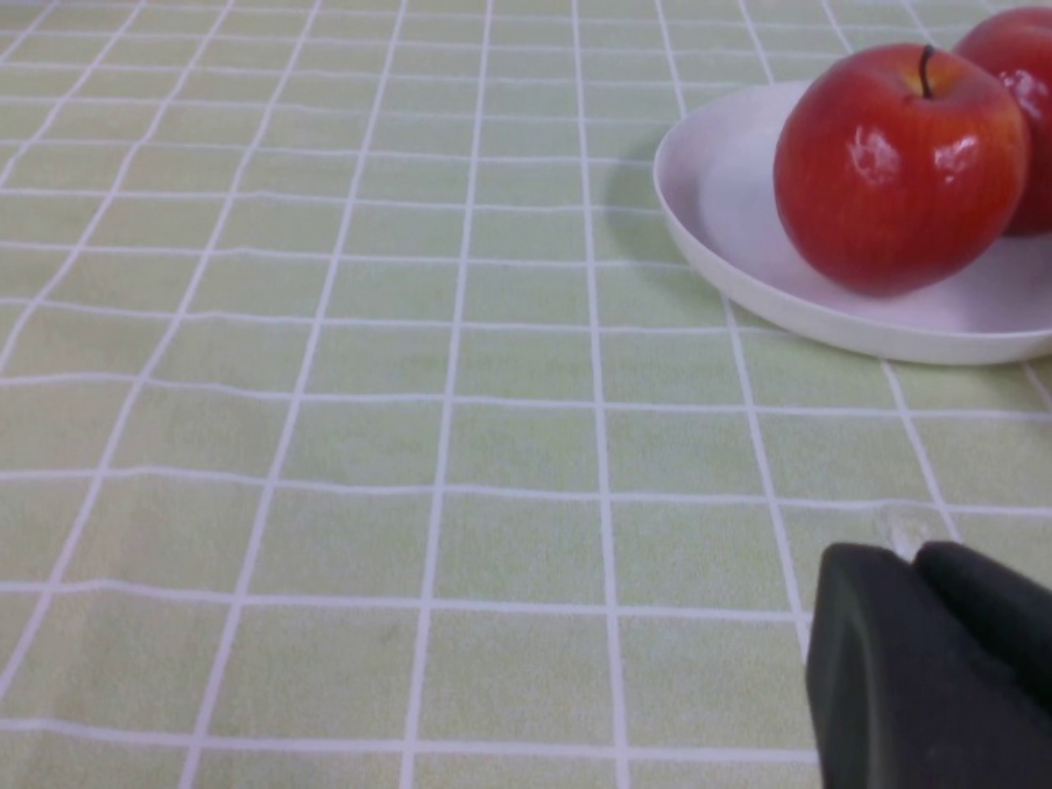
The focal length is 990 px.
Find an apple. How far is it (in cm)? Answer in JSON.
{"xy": [904, 147], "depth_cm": 30.7}
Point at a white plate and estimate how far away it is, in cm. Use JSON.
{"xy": [983, 316], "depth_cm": 35.0}
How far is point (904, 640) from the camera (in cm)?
8.6
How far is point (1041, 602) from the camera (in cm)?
9.4
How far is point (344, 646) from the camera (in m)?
0.248
